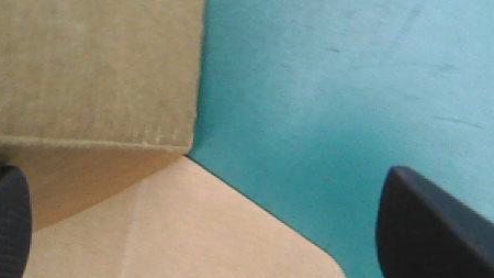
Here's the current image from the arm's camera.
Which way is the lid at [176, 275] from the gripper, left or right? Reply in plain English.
The lid at [176, 275] is positioned to the gripper's left.
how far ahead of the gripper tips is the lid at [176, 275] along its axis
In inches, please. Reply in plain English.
The forward distance from the fingertips along the approach axis to the lid at [176, 275] is 3.7 in.
